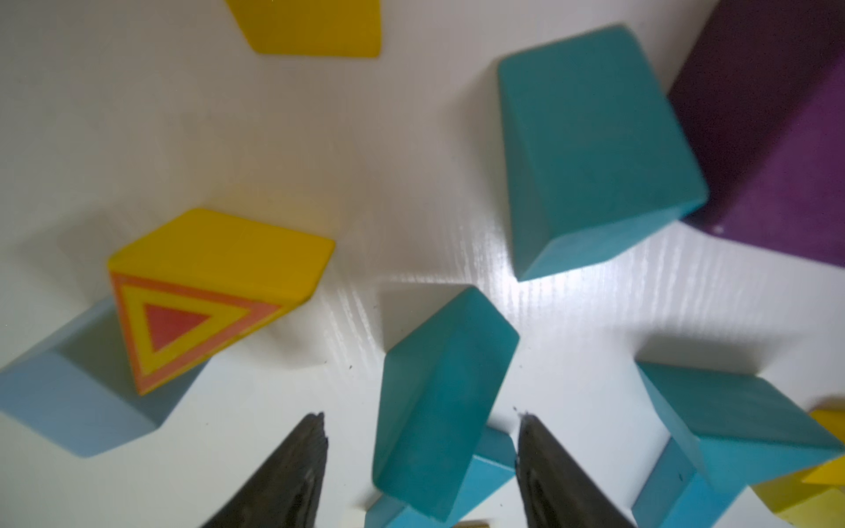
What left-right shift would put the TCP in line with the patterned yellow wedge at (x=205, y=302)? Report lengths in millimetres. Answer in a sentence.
The left-right offset of the patterned yellow wedge at (x=205, y=302) with respect to the end effector is 44 millimetres left.

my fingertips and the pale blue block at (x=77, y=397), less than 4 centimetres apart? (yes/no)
No

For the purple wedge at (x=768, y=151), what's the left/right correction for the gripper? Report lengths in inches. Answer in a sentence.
The lateral move that lines the hand up with the purple wedge at (x=768, y=151) is 2.3 inches right.

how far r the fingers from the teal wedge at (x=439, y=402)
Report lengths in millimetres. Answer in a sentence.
From the fingertips, the distance to the teal wedge at (x=439, y=402) comes to 20 millimetres.

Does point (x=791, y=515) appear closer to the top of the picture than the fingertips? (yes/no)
No.

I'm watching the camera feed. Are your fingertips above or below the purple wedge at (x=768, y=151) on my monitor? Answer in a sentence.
The fingertips appear below the purple wedge at (x=768, y=151) in the camera image.

